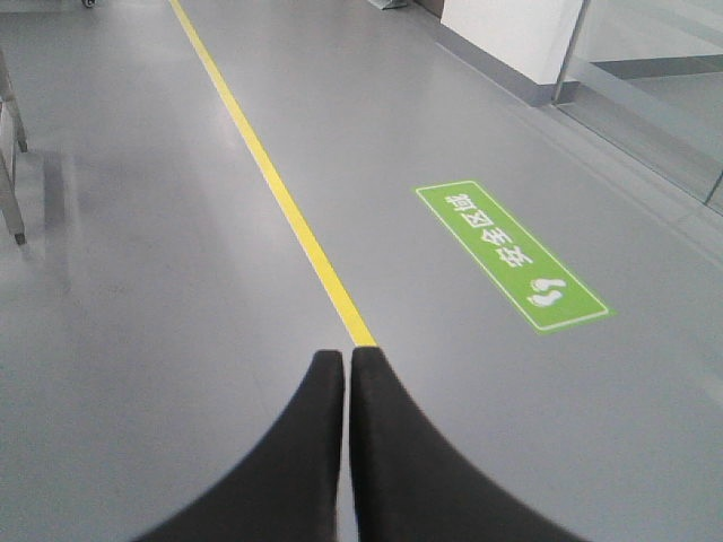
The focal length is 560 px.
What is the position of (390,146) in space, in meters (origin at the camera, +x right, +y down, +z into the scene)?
(0.161, -0.389, 2.172)

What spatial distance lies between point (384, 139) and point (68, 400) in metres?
1.452

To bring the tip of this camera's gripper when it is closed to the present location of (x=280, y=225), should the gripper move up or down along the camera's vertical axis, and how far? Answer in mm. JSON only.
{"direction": "up", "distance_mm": 97}

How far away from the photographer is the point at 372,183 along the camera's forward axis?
1.944 meters

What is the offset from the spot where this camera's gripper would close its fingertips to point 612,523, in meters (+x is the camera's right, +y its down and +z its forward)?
(0.498, 0.495, 0.941)

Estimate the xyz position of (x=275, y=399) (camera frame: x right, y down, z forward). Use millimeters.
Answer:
(-168, 350, 1276)

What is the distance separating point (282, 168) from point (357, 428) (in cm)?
203.0

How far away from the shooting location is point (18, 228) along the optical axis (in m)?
1.602

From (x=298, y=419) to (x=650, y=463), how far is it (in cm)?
131.5

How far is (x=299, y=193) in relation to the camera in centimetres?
196.7

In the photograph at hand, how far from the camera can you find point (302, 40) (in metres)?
3.225

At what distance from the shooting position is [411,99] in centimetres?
254.5

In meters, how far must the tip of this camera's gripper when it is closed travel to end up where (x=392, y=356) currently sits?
1.319

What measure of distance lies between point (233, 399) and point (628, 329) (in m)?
1.021

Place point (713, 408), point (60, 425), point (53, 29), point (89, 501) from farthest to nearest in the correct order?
point (53, 29) → point (713, 408) → point (60, 425) → point (89, 501)

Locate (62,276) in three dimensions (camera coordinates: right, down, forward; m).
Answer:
(-0.783, 0.083, 1.537)

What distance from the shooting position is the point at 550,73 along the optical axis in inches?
100.12

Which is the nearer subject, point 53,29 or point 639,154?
point 639,154

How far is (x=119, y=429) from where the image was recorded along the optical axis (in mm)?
1184

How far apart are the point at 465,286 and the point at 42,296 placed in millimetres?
1129

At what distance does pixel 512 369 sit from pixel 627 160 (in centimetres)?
133.6

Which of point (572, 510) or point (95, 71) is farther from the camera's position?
point (95, 71)

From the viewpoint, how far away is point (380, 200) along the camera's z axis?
198.3 cm

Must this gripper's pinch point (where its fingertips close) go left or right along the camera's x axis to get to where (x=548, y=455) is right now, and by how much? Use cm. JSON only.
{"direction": "right", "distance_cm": 41.0}

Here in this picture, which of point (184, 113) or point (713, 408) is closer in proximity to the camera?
point (713, 408)

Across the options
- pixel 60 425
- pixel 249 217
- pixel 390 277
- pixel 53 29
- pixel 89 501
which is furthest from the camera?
pixel 53 29

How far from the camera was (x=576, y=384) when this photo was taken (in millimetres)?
1307
